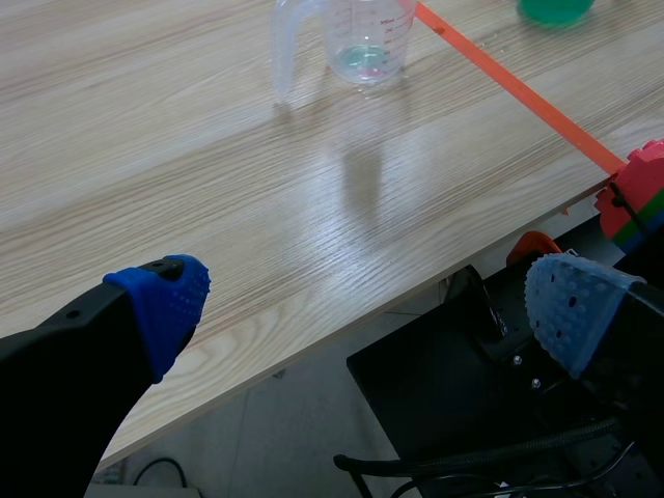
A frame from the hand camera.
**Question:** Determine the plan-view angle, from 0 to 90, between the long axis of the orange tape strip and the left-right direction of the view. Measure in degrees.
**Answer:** 60

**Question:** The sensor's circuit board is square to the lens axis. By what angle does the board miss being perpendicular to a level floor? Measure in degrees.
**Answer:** 59

